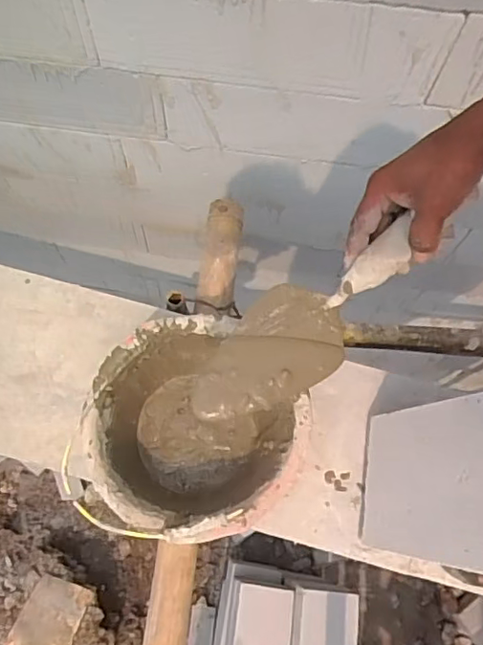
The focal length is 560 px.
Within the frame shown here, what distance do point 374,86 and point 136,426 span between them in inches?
29.43

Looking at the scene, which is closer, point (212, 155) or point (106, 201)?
point (212, 155)

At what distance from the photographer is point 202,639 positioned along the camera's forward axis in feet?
8.504

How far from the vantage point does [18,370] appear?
0.948 metres

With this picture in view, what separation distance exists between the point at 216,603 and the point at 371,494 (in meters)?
2.083

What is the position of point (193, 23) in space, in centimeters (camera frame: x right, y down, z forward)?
(-8.2, -51.2, 96.7)

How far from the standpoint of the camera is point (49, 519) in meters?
2.615

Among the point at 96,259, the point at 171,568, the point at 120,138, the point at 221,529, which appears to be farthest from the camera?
the point at 96,259

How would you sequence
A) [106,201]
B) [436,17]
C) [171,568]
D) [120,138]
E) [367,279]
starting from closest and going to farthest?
[367,279]
[436,17]
[171,568]
[120,138]
[106,201]

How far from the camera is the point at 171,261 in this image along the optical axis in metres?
1.953

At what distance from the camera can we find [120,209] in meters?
1.627

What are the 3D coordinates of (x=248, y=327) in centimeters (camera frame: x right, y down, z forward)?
(0.6, 0.5, 50.5)

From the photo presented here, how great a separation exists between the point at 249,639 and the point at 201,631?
66.2 cm

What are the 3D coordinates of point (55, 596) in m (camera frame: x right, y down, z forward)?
(-0.752, 1.109, 2.253)

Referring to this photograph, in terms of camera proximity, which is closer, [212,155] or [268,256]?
[212,155]

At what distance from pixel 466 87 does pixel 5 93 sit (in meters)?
0.940

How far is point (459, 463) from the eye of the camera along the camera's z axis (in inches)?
27.61

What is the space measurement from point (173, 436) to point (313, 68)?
0.695 metres

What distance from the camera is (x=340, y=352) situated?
1.665 feet

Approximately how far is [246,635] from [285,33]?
6.337ft

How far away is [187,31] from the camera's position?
3.225ft

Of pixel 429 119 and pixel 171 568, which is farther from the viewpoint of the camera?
pixel 429 119

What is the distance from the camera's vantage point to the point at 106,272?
7.125ft
